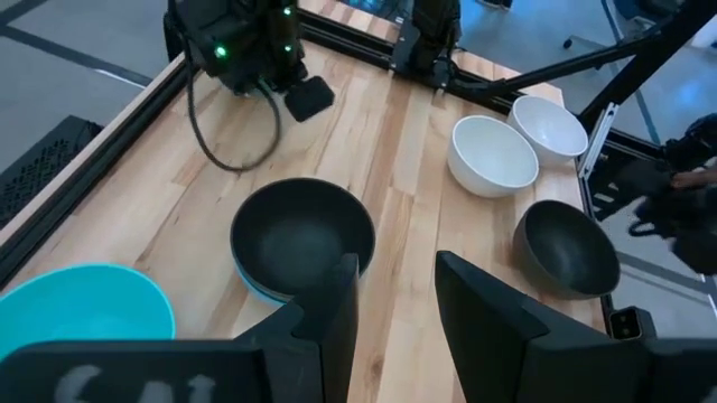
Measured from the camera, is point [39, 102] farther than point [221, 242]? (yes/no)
Yes.
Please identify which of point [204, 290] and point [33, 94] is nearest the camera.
Point [204, 290].
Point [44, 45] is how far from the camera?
1661 millimeters.
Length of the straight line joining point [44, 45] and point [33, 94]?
340 millimeters.
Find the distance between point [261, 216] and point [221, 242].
82 millimeters.
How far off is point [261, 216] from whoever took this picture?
410 millimeters.
